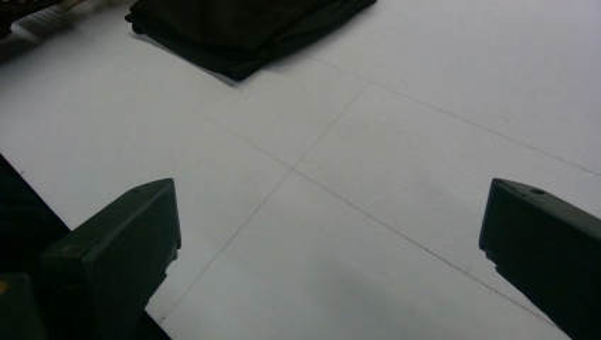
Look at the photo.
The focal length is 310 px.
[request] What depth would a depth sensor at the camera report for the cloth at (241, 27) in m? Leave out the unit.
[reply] 0.247
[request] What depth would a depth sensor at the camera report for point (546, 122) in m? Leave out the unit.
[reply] 0.192
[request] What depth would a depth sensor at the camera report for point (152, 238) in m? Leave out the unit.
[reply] 0.076
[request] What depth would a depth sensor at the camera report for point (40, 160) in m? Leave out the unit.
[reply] 0.215
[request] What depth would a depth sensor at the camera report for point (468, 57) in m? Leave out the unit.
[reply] 0.229
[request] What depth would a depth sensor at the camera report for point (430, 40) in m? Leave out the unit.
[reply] 0.244
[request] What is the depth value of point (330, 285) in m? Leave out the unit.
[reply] 0.151
